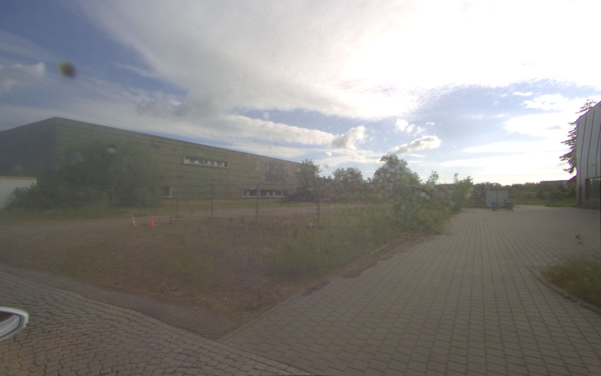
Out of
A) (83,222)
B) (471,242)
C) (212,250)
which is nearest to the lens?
(212,250)

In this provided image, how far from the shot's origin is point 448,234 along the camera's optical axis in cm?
1206

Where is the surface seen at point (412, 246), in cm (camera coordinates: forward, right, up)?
(912, 331, -149)

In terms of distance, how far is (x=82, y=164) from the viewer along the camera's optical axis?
95.4ft

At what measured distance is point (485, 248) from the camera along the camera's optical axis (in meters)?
8.79

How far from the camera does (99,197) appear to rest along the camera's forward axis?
87.0ft

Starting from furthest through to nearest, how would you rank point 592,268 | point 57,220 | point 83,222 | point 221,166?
1. point 221,166
2. point 57,220
3. point 83,222
4. point 592,268

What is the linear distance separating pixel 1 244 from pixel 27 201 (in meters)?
17.3

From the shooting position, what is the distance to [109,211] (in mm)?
22425

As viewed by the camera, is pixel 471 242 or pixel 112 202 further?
pixel 112 202

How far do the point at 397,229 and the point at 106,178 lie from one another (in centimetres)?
2563

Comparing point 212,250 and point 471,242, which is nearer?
point 212,250

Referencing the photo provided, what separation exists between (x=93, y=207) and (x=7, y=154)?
3479cm

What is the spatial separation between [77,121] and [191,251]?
4057cm

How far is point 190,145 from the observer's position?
2113 inches

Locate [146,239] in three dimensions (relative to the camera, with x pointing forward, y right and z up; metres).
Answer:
(10.53, -5.27, -1.50)

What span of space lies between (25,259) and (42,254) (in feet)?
1.72

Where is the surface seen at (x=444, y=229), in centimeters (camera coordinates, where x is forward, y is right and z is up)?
(1381, 645, -153)

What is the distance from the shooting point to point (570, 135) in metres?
74.6

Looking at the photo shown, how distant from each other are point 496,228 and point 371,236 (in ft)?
24.6

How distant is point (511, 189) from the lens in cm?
3704

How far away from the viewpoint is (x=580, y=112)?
75.0 metres

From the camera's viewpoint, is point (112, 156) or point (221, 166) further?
point (221, 166)
